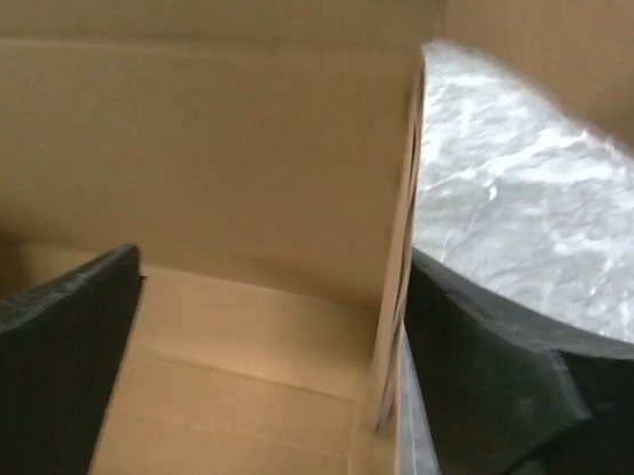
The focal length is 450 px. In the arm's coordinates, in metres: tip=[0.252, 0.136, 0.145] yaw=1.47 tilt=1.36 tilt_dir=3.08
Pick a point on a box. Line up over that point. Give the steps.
Box: at (254, 116)
Where the gripper would land: (314, 334)
Gap right in the image ~ 0.000 m
Gap up in the image ~ 0.041 m
Image right, in the arm's axes = (cos(yaw), sin(yaw)) = (cos(1.47), sin(1.47)) = (0.101, 0.995)
Image up, in the arm's axes = (-sin(yaw), cos(yaw)) = (-0.995, 0.101)
Move = gap right * image right + gap up * image up = 0.000 * (0.101, 0.995) + 0.041 * (-0.995, 0.101) = (-0.041, 0.004) m
Goal = tip + move = (0.252, 0.136) + (-0.041, 0.004) = (0.211, 0.140) m
Distance to move = sqrt((-0.041)**2 + 0.004**2) = 0.041 m
Lined up before moving (within 0.02 m)? 0.041 >= 0.02, so no
